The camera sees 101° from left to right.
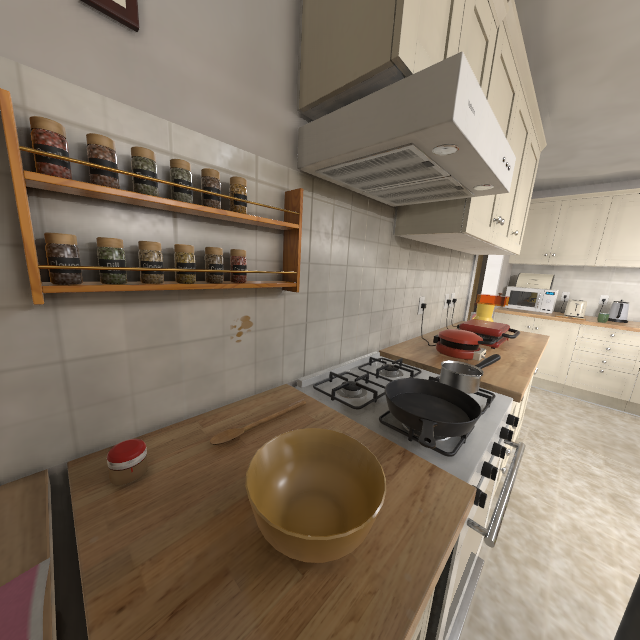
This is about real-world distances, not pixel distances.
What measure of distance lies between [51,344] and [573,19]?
2194mm

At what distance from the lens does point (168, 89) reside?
0.551 metres

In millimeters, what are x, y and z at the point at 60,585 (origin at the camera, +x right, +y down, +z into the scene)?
(-569, 582, 575)

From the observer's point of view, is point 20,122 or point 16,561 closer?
point 16,561

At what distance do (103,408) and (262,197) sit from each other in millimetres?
649

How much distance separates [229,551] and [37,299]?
19.50 inches

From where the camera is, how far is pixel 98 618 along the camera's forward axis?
31.4 cm

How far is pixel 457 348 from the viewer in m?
1.323

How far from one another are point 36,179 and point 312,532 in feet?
2.279

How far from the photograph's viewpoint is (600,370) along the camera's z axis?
2780 mm

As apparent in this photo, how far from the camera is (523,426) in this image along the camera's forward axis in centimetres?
239.7

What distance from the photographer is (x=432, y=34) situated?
64.7 cm

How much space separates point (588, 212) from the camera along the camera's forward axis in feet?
9.556

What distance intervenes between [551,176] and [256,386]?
389.7 cm

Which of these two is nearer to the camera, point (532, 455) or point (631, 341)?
point (532, 455)

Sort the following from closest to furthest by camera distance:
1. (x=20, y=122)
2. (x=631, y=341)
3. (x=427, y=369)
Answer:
(x=20, y=122) → (x=427, y=369) → (x=631, y=341)

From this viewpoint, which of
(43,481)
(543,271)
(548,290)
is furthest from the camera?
(543,271)

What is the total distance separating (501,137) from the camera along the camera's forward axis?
0.747m

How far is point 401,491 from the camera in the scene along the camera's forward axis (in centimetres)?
51.8

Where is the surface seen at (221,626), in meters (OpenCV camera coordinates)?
(-0.118, 0.366, 0.313)

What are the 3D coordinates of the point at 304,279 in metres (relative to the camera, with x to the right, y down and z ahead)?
(-0.055, -0.143, 0.923)

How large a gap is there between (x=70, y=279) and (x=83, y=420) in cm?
30.4

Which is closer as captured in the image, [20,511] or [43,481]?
[20,511]
